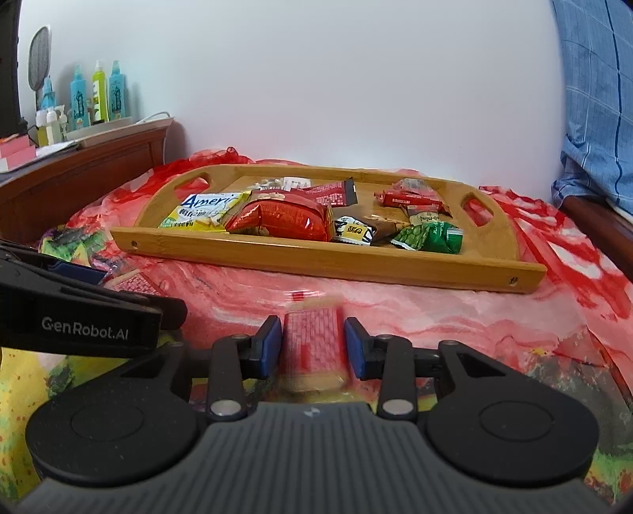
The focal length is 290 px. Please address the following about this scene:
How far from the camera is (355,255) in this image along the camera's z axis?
20.2cm

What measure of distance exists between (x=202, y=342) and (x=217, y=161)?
58.9cm

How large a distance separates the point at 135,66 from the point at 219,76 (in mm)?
308

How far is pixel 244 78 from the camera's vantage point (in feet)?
1.938

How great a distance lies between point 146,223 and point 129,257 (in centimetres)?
3.5

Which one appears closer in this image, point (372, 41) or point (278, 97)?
point (372, 41)

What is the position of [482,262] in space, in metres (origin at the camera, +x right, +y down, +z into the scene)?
(0.123, 0.008, 0.189)

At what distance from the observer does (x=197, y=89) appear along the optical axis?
2.045ft

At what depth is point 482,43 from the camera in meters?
0.426

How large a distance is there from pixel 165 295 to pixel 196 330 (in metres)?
0.046

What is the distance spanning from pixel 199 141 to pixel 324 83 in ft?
1.158

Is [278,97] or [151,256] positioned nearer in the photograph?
[151,256]

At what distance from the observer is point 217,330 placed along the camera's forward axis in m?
0.173

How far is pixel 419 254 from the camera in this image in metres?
0.197

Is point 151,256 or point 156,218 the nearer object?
point 151,256

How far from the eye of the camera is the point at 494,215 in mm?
256

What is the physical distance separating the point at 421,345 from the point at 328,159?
0.551 metres

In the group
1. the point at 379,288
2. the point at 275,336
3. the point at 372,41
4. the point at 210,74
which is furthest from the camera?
the point at 210,74

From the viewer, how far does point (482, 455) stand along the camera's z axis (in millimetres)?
38

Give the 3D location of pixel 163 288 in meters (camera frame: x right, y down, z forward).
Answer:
(-0.112, 0.028, 0.202)

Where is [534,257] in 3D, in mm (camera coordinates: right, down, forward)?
(222, 6, 236)

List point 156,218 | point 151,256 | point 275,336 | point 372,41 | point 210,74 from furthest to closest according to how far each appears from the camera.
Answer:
point 210,74 > point 372,41 > point 156,218 > point 151,256 > point 275,336

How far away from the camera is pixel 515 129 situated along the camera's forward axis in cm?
49.3
